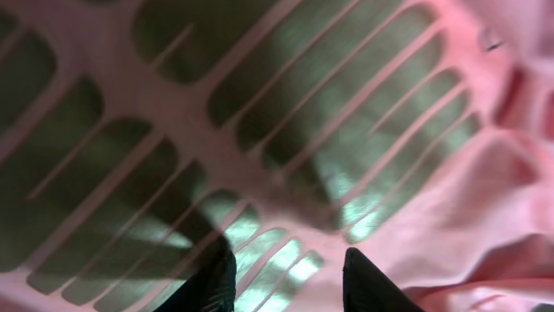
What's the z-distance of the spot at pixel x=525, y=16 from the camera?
About 8.2 cm.
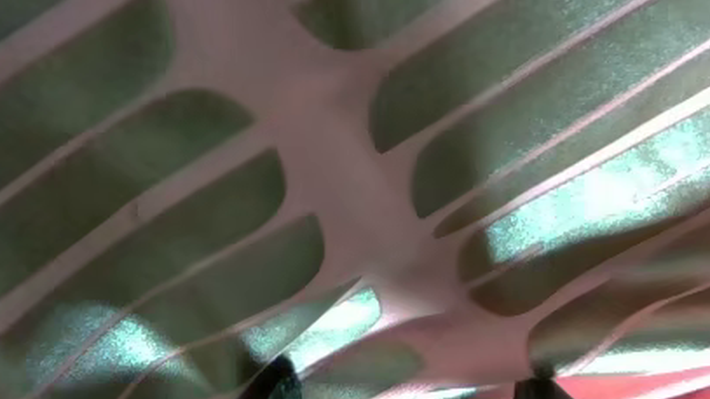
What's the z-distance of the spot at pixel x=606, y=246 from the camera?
About 8.9 cm.
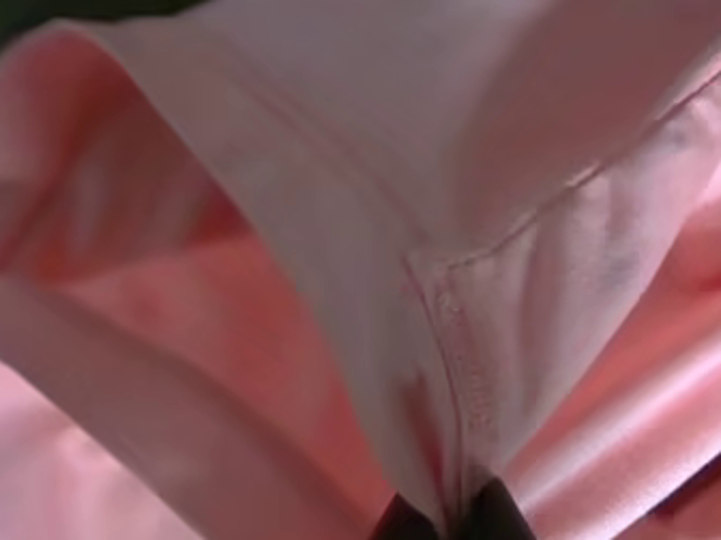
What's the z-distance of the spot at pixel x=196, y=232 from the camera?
About 17.9 cm.
